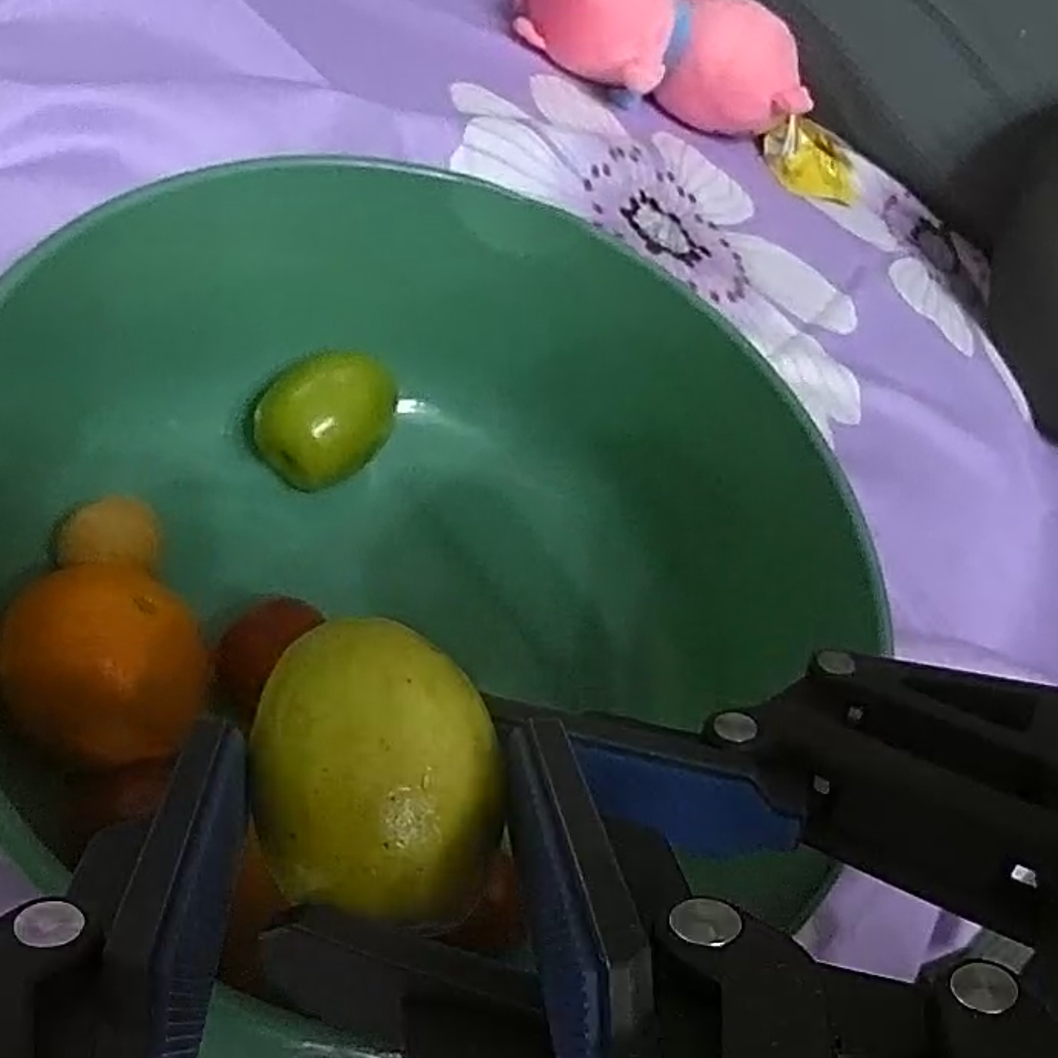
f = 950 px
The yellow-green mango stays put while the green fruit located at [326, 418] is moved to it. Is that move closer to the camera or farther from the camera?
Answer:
Closer
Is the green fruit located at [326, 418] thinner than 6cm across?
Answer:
Yes
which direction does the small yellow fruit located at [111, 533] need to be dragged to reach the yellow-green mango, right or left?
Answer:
Right
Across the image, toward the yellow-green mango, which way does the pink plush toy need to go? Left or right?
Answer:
Left
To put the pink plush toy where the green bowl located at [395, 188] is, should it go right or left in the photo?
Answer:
Left
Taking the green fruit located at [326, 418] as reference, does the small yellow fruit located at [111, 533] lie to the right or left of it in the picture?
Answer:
Left
